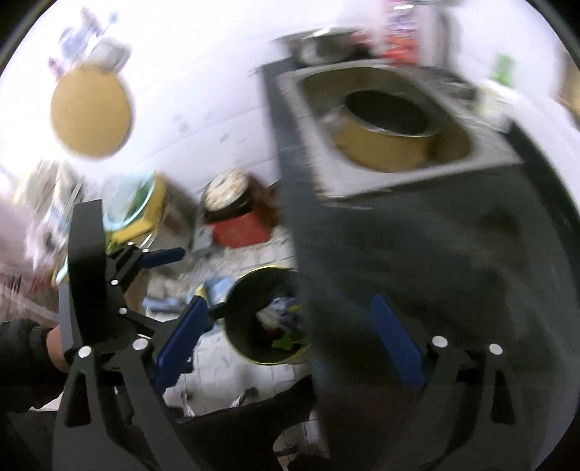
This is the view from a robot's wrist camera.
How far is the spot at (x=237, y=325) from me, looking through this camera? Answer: 56.8 centimetres
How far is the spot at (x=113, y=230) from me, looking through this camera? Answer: 74.0 centimetres
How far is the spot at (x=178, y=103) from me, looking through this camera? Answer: 68.4 centimetres
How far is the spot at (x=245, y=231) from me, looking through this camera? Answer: 104.8 centimetres
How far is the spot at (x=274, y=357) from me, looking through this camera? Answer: 55.6 centimetres
